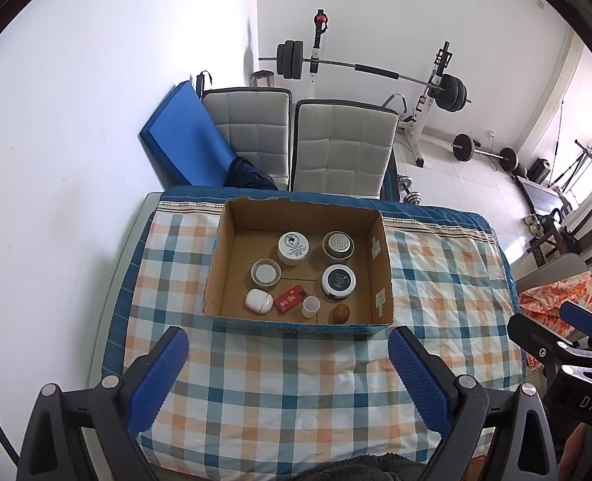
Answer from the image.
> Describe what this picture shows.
An open cardboard box holding several small items sits on a plaid-covered table between dark gripper arms, with chairs and weightlifting equipment in the background.
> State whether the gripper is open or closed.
The grippers are open.
> Pixel (195, 232) or the cardboard box at pixel (380, 264), farther from camera?
pixel (195, 232)
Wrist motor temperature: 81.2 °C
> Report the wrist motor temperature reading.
81.2 °C
> Tell me the distance between the camera and the small white cup at pixel (311, 306). Give it in meters.
0.48 metres
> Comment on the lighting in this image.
The scene is brightly and fairly evenly lit.
> From the camera, how far is the point at pixel (338, 280) in meters?
0.53 metres
